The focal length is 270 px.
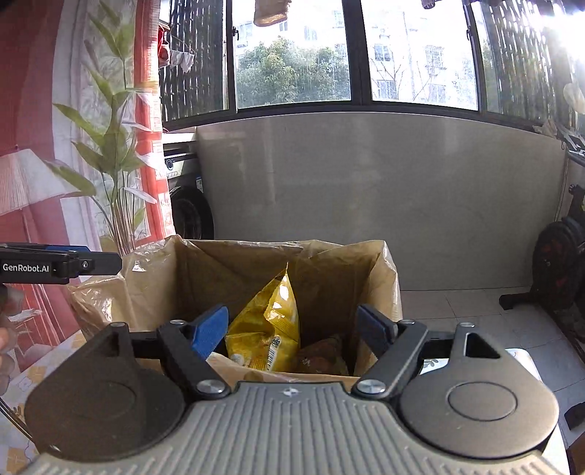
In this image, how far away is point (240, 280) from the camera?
0.348 metres

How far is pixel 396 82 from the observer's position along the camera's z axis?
4.022 ft

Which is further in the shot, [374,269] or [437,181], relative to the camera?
[437,181]

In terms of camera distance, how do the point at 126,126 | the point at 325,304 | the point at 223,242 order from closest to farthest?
the point at 325,304 → the point at 223,242 → the point at 126,126

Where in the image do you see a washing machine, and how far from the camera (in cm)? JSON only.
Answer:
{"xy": [187, 205], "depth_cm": 128.9}

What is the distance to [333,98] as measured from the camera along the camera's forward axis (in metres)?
1.335

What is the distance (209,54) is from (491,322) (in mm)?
2241

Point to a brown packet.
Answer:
[322,356]

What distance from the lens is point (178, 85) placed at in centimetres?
148.6

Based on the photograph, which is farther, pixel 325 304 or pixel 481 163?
pixel 481 163

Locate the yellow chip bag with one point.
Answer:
[271,329]

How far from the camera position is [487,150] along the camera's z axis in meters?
1.106

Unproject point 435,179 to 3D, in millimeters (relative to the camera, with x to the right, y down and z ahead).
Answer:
(742, -314, 1229)

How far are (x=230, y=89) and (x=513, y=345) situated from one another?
202.5 cm

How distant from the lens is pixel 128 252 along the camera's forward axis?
2.209ft

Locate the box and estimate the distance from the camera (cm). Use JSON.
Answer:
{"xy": [219, 270], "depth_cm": 35.7}

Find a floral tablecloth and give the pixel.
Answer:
[22,376]

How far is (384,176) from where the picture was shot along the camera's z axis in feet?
4.214

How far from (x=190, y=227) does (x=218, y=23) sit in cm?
131.7

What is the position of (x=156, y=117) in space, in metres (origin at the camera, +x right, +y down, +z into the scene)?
(-0.411, -0.383, 0.709)

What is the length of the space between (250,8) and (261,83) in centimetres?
53.7

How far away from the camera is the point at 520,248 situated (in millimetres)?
1209
